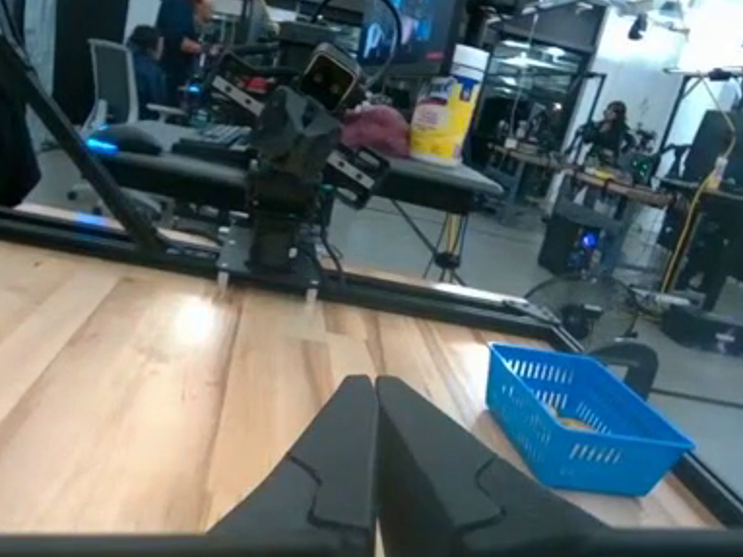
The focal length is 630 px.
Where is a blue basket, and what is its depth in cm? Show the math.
Location: (615, 458)
Edges: (490, 354), (650, 490)
Apparent size = √((650 − 490)² + (490 − 354)²) = 210 px
Physical size ≈ 16.2 cm
Distance from the camera = focal length × physical size ÷ apparent size = 630 × 16.2 ÷ 210 = 48.6 cm
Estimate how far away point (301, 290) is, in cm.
75.8
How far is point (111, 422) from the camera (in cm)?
43.3
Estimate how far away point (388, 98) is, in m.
1.295
